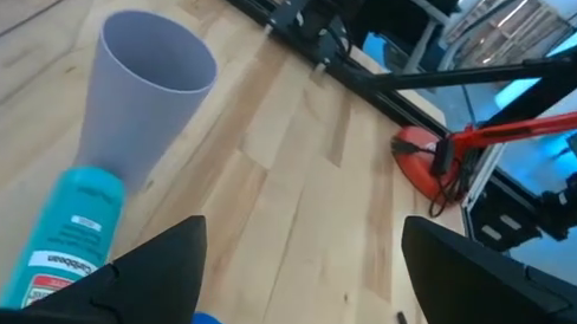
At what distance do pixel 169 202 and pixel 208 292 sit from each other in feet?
0.28

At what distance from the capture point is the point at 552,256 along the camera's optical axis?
2812 millimetres

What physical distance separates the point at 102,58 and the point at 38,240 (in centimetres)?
11.2

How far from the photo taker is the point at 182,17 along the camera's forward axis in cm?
51.9

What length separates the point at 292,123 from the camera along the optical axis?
1.666 feet

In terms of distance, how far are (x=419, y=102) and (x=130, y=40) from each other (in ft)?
2.12

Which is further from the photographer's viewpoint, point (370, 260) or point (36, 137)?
point (370, 260)

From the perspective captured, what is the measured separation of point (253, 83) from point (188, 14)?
13.7cm

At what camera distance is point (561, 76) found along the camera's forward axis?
58.2 centimetres

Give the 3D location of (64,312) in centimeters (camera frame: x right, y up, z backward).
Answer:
(-3.3, -2.2, -5.4)

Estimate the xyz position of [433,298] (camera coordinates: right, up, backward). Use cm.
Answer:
(3.4, -3.3, -9.2)

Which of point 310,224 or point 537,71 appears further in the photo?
point 537,71

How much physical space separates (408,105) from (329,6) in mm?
237

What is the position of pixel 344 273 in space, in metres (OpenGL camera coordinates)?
(0.057, -0.114, -0.394)

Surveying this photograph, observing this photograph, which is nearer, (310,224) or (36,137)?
(36,137)

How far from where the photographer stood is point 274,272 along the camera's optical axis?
34.7 cm

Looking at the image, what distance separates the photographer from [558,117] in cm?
56.6

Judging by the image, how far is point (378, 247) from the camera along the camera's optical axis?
45.0 cm

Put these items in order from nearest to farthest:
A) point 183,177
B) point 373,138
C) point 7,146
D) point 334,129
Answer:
point 7,146 → point 183,177 → point 334,129 → point 373,138

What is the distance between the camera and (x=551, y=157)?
405.7 centimetres

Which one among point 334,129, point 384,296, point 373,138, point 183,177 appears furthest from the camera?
point 373,138

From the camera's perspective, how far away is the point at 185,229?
0.09 metres

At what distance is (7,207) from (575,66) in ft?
2.33
